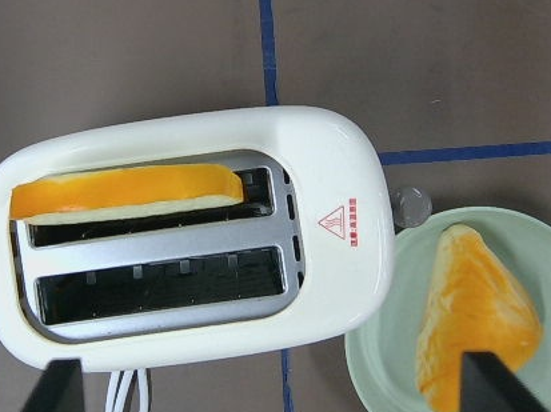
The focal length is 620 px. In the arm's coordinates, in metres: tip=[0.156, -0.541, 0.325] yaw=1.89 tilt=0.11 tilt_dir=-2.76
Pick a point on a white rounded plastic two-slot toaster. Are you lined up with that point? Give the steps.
White rounded plastic two-slot toaster: pixel (282, 270)
Where the gripper would land: (248, 254)
Offset right in the image ≈ 0.017 m
Offset up in the image ≈ -0.009 m
Image right, in the arm's axes = (cos(yaw), sin(yaw)) = (cos(1.89), sin(1.89)) = (-0.314, 0.949)
Image up, in the arm's axes = (-sin(yaw), cos(yaw)) = (-0.949, -0.314)
Move = offset right × image right + offset up × image up = 0.017 × (-0.314, 0.949) + (-0.009) × (-0.949, -0.314) = (0.003, 0.019) m
Target = tip + move = (0.156, -0.541) + (0.003, 0.019) = (0.159, -0.522) m
Distance to move = √(0.003² + 0.019²) = 0.019 m
Lined up (within 0.02 m)? 0.019 < 0.02, so yes
